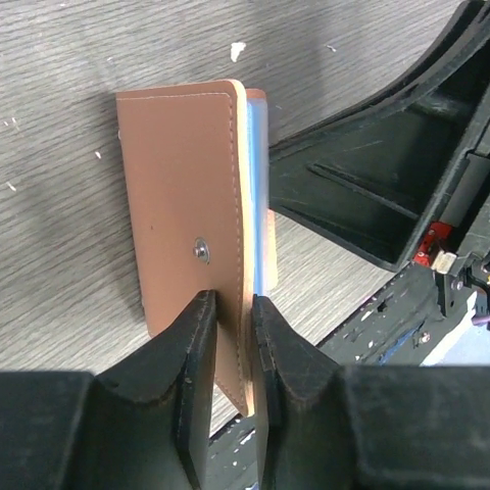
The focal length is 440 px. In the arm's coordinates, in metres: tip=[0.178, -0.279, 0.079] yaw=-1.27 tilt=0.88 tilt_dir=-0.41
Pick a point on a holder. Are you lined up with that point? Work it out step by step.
Holder: at (184, 204)
Going straight down, the gripper lands at: (167, 271)
Offset right in the picture: about -0.009 m, ignoring height (the point only appears right of the landing spot because of the viewpoint)
Offset up in the picture: about 0.032 m
Picture right, in the arm's axes = (cos(yaw), sin(yaw)) = (cos(-1.27), sin(-1.27)) = (0.296, -0.955)
Picture up, in the arm's axes = (-sin(yaw), cos(yaw)) = (0.955, 0.296)
Move = offset right * picture right + offset up * picture up = -0.009 * (0.296, -0.955) + 0.032 * (0.955, 0.296) = (0.028, 0.018) m
Target = tip + move = (0.178, -0.279) + (0.028, 0.018) = (0.206, -0.261) m
Length of the move = sqrt(0.028^2 + 0.018^2) = 0.033 m
Lined up (within 0.02 m)? 0.033 >= 0.02, so no
